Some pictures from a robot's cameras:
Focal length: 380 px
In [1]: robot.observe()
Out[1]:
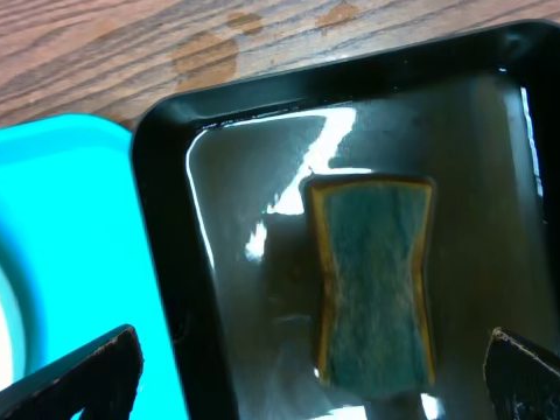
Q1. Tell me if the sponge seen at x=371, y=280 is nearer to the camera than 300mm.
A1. Yes

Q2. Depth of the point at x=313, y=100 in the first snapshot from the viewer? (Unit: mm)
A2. Roughly 183mm.

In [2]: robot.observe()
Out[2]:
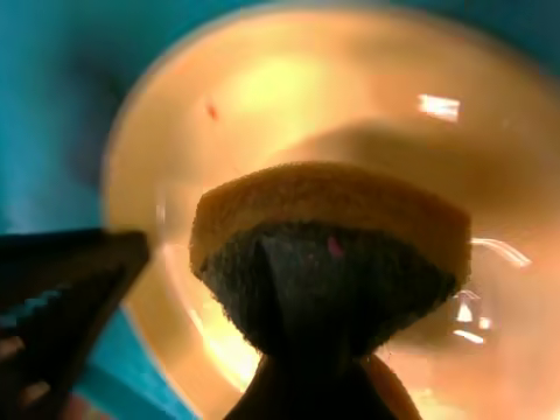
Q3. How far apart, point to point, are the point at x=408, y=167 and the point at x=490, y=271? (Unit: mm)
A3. Approximately 36mm.

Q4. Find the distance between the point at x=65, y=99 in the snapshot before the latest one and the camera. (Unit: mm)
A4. Roughly 211mm from the viewpoint.

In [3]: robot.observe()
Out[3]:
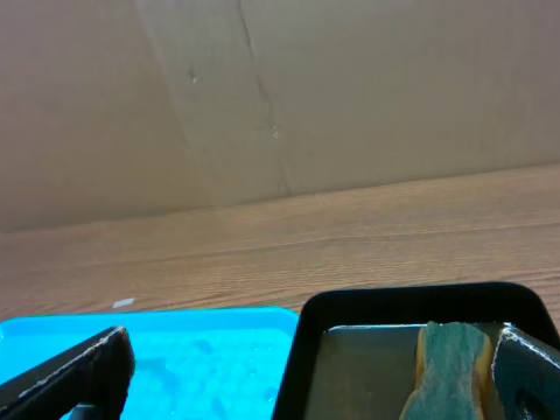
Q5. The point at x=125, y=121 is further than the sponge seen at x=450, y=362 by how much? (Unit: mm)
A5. Roughly 412mm farther from the camera.

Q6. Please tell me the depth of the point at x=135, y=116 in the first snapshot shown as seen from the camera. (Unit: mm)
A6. 206mm or so.

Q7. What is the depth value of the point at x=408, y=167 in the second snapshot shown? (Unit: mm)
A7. That's 102mm.

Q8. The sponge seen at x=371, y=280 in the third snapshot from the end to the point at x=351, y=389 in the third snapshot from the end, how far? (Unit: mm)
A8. Looks like 51mm.

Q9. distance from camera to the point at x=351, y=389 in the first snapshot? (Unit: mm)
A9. That's 169mm.

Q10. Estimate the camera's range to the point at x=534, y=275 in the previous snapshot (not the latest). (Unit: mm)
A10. It's about 93mm away.

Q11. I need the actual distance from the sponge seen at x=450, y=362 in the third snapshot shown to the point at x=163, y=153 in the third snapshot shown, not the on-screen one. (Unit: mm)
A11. approx 571mm

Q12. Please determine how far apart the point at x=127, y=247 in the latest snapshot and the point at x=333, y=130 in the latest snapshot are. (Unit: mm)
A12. Close to 382mm.

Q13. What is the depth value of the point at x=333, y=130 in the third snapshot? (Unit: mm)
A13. It's roughly 591mm from the lens.

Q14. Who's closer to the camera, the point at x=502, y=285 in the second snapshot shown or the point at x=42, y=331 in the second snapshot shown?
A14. The point at x=502, y=285 in the second snapshot shown.

